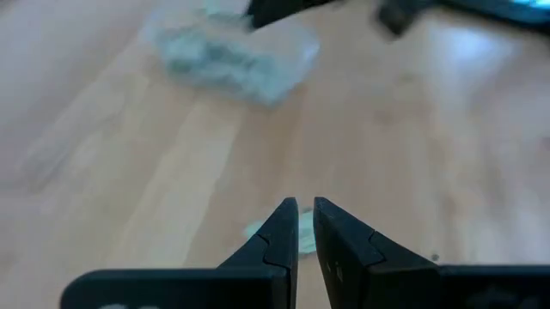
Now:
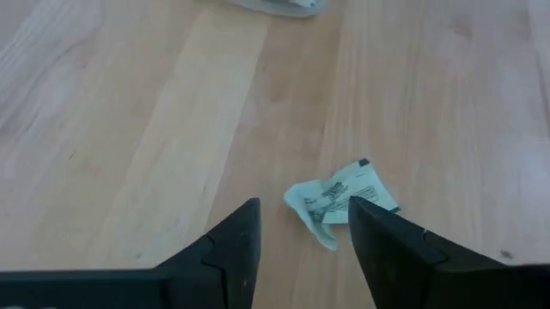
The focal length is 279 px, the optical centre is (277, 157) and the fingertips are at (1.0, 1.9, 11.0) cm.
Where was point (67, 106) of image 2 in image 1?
[93, 164]
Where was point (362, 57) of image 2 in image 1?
[309, 133]
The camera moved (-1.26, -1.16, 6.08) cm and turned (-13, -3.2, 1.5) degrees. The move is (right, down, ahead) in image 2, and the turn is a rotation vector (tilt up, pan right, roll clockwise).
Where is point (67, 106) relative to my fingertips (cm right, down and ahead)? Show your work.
Match in image 1: (93, 164)
Lens distortion: small
Without the rotation = (93, 164) rotated by (13, 3.2, -1.5) degrees = (111, 105)
Parallax in x = 111 - 67 = 44 px
Pixels from centre = 111 - 277 = -166 px
Depth = (focal length * move right - pixels from centre * move ahead) / parallax = (279 * (-1.26) - (-166) * 6.08) / 44 = (-351.54 - (-1009.28)) / 44 = 657.74 / 44 = 14.9 cm
Right of the camera = (x - centre x) * depth / focal length = (67 - 277) * 14.9 / 279 = -11.2 cm
Down from the camera = (y - centre y) * depth / focal length = (106 - 157) * 14.9 / 279 = -2.7 cm
Offset = (right, down, depth) - fingertips = (-11.2, -2.7, 14.9) - (1.0, 1.9, 11.0) = (-12.2, -4.6, 3.9) cm
Between the fingers? no
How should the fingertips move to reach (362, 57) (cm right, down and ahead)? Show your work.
Match in image 1: (309, 133)
Lens distortion: small
Without the rotation = (309, 133) rotated by (13, 3.2, -1.5) degrees = (325, 65)
Parallax in x = 325 - 362 = -37 px
Pixels from centre = 325 - 277 = 48 px
Depth = (focal length * move right - pixels from centre * move ahead) / parallax = (279 * (-1.26) - 48 * 6.08) / (-37) = (-351.54 - 291.84) / (-37) = -643.38 / (-37) = 17.4 cm
Right of the camera = (x - centre x) * depth / focal length = (362 - 277) * 17.4 / 279 = 5.3 cm
Down from the camera = (y - centre y) * depth / focal length = (57 - 157) * 17.4 / 279 = -6.2 cm
Offset = (right, down, depth) - fingertips = (5.3, -6.2, 17.4) - (1.0, 1.9, 11.0) = (4.3, -8.1, 6.4) cm
Between the fingers? no
